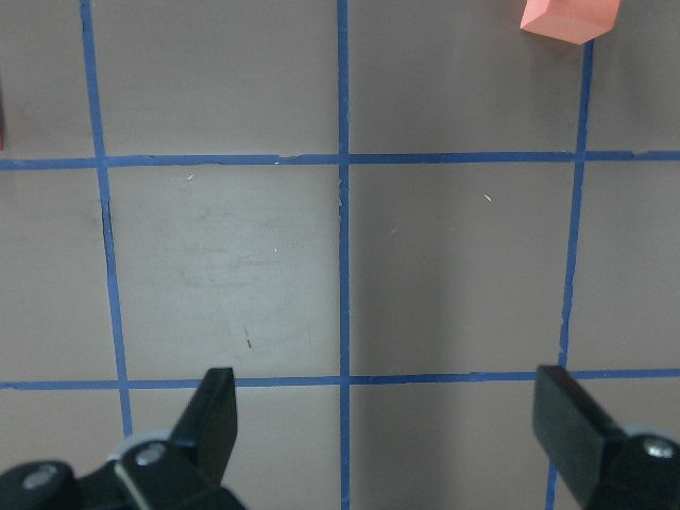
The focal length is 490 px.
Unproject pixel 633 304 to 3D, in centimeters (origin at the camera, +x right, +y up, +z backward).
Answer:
(31.1, -5.1, -52.6)

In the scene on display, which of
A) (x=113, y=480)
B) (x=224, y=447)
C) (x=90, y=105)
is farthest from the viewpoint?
(x=90, y=105)

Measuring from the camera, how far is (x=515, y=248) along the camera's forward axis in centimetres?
51.2

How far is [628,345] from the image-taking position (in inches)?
20.98

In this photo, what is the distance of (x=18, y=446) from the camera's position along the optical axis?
0.528 metres

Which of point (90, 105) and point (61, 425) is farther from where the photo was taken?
point (61, 425)

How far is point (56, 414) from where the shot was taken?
524 millimetres

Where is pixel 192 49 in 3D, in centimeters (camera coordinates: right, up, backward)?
(-14.3, 19.8, -46.9)

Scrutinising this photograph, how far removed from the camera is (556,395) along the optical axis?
0.406 ft

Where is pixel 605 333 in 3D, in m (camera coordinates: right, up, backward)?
(0.282, -0.082, -0.530)

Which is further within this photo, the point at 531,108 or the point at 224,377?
the point at 531,108

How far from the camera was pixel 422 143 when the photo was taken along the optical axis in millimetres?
492

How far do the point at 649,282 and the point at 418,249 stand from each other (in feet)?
0.824

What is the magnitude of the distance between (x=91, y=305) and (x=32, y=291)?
0.061 metres

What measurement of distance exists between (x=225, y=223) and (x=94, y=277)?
0.146m

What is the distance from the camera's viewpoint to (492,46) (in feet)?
1.574

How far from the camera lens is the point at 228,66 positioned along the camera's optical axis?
18.63 inches

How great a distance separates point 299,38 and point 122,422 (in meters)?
0.436

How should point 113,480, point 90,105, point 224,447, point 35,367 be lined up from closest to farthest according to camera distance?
1. point 113,480
2. point 224,447
3. point 90,105
4. point 35,367

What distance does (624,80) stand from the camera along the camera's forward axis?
490 millimetres

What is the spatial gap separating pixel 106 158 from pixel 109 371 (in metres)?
0.220

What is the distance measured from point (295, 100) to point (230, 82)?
0.214 ft
